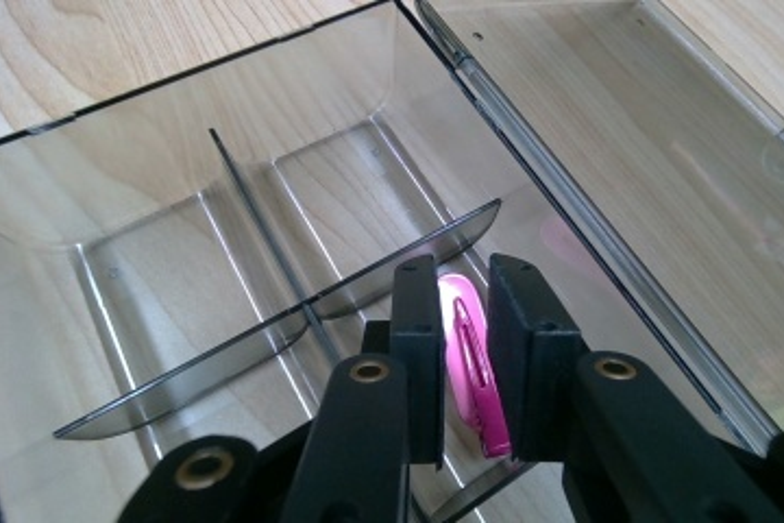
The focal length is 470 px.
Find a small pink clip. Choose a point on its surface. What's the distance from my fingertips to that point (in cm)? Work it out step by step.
Where the fingertips would meet: at (458, 297), depth ≈ 11.2 cm
Small pink clip: at (462, 310), depth ≈ 13.3 cm
Ahead = object depth − fingertip depth = 13.3 − 11.2 = 2.1 cm
Right of the fingertips ≈ 0.3 cm
Down from the fingertips ≈ 0.5 cm
Total distance = √(ahead² + right² + down²) = √(2.1² + 0.3² + 0.5²) = 2.2 cm
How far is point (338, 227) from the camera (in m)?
0.151
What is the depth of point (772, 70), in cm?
19.1
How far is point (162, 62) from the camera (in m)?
0.174
